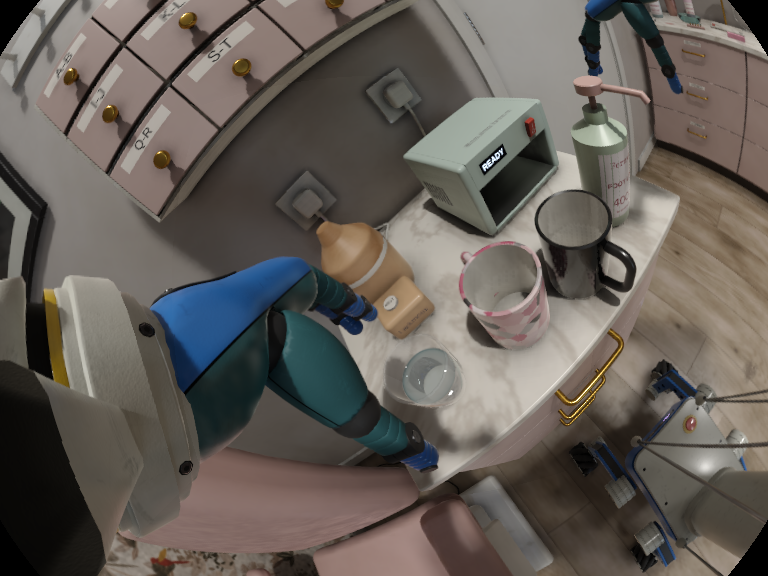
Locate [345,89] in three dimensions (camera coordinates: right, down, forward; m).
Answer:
(-0.068, -0.351, 0.386)

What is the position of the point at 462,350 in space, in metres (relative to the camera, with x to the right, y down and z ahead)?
(0.096, 0.076, 0.314)

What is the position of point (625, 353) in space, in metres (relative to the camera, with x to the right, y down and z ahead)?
(0.917, 0.249, 0.716)

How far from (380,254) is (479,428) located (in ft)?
0.82

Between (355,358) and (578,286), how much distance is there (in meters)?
0.33

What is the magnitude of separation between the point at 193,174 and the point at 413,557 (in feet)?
2.73

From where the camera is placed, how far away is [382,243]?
36.8 cm

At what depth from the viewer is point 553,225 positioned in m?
0.25

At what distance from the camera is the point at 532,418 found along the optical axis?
332mm

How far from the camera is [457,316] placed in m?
0.34

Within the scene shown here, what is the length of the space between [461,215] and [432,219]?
0.08 meters

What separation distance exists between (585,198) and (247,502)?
19.19 inches

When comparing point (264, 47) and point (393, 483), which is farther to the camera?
point (393, 483)

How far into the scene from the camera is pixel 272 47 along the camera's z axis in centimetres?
20.1

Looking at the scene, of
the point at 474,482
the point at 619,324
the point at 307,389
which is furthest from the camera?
the point at 474,482

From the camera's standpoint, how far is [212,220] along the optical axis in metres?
0.41

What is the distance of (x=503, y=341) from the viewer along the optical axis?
26.0cm

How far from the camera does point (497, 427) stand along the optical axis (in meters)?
0.24

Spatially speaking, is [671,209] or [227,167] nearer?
[671,209]

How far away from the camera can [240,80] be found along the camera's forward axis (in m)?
0.21

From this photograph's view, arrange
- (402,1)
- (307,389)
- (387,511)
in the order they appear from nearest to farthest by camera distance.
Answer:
(307,389) < (402,1) < (387,511)

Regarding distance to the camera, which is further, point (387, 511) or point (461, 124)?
point (387, 511)

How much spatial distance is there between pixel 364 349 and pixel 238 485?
10.59 inches
